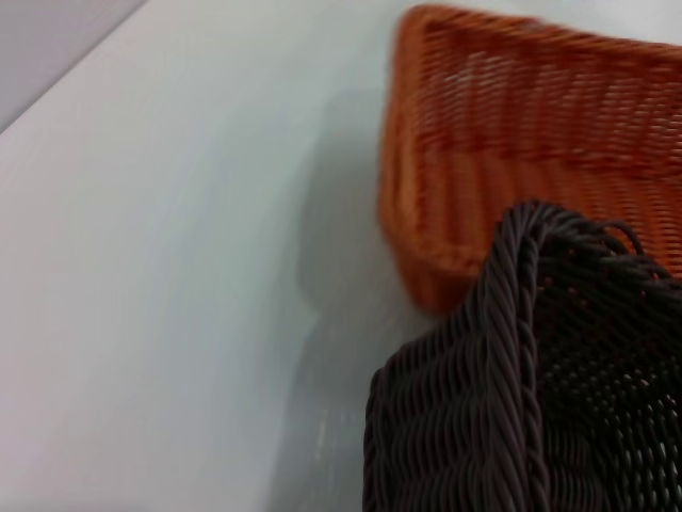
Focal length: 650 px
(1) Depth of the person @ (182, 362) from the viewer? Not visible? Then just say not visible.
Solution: not visible
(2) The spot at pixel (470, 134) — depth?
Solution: It's 46.4 centimeters away.
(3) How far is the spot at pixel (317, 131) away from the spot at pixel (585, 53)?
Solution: Roughly 18.7 centimeters in a straight line.
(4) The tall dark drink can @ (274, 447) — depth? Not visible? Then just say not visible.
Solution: not visible
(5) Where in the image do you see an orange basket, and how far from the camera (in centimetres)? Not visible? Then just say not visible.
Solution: (512, 140), 46.7 centimeters
